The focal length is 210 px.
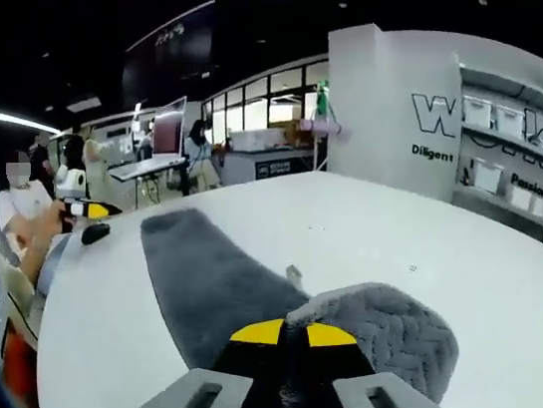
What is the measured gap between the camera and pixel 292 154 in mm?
2535

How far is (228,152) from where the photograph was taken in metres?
2.60

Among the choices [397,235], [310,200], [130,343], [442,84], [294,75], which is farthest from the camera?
[294,75]

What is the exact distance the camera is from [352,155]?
257.4 cm

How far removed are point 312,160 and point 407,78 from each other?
5.535 ft

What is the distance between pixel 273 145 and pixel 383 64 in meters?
1.79

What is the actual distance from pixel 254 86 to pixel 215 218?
505.1 centimetres

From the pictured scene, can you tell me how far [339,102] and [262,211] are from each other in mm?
2522

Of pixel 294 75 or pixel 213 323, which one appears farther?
pixel 294 75

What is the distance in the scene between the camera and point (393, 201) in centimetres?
64.9

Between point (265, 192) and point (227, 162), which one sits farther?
point (227, 162)

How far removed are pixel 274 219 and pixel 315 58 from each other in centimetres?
372.7

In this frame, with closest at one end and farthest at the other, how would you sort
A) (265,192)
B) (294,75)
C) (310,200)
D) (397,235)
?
1. (397,235)
2. (310,200)
3. (265,192)
4. (294,75)

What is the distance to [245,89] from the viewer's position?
487.8cm

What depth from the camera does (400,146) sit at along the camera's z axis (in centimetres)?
211.6

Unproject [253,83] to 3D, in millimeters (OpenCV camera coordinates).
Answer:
(-493, -2995, 4602)

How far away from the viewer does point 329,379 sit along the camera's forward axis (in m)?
0.05

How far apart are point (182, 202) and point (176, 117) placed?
1.135 ft

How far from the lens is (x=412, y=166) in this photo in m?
2.05

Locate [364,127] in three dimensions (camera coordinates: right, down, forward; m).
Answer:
(1.143, -0.999, 2.362)

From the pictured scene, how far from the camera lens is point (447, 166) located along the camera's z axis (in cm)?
170.6

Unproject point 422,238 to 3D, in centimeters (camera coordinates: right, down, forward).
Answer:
(34.2, 7.2, 38.4)

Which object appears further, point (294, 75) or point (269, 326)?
point (294, 75)
